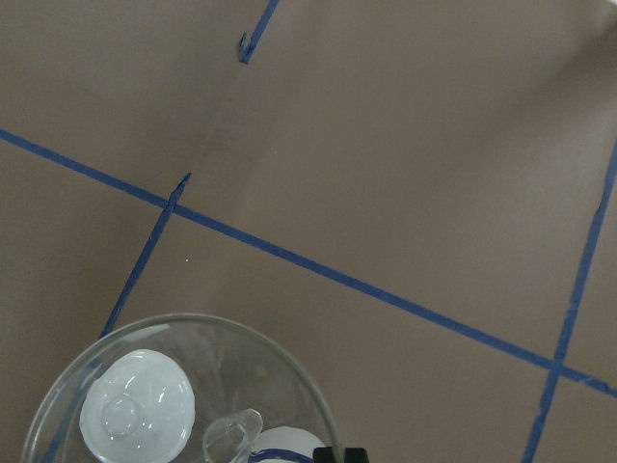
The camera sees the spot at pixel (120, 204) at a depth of 452 mm.
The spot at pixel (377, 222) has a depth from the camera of 440 mm.
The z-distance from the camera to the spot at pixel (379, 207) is 443 mm.
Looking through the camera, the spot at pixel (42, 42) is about 490 mm away.
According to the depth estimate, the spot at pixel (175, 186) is 454 mm from the camera.
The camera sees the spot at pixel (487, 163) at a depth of 448 mm.
